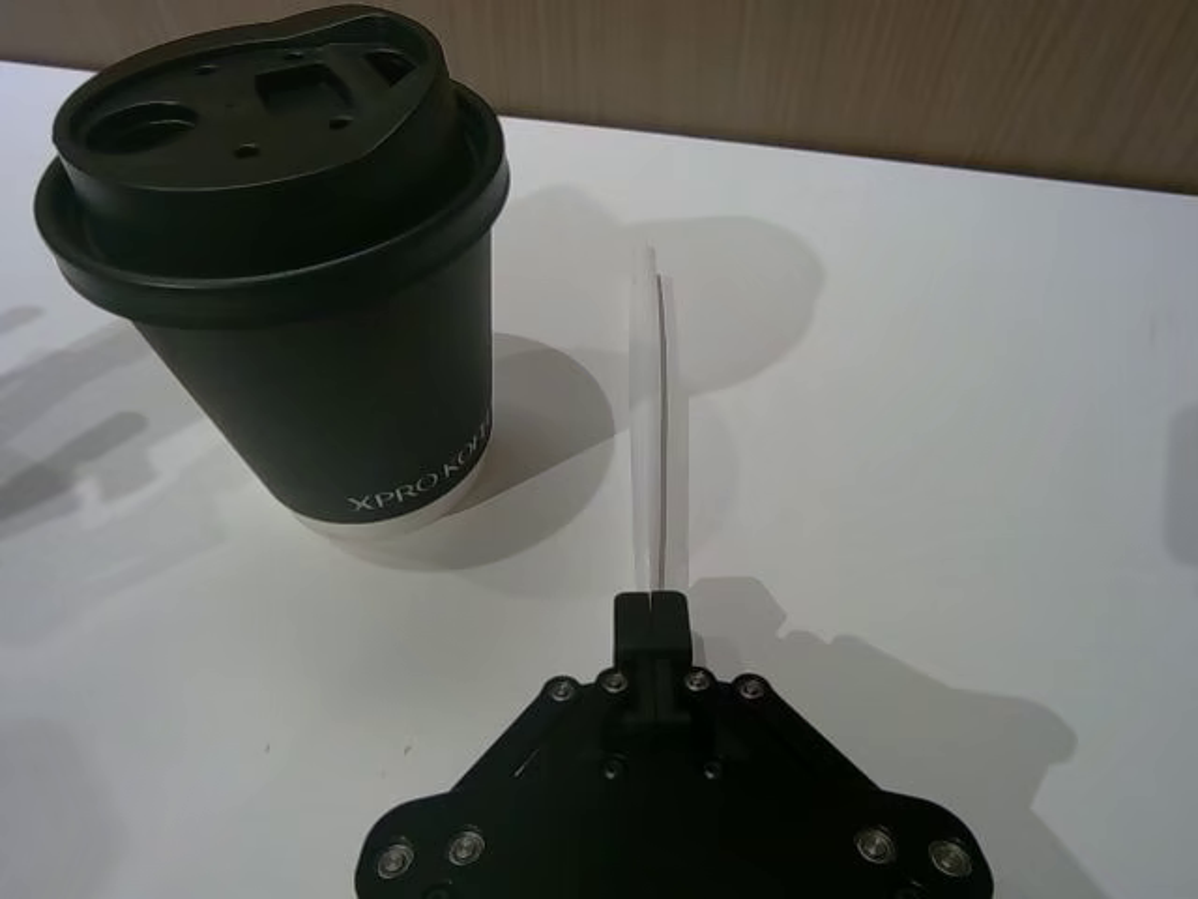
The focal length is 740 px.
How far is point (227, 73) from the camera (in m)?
0.15
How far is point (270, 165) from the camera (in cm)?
12.3
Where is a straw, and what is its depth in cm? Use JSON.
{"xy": [656, 433], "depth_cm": 23.0}
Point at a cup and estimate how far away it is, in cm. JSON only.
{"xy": [302, 281], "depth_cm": 12.3}
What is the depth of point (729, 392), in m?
0.24
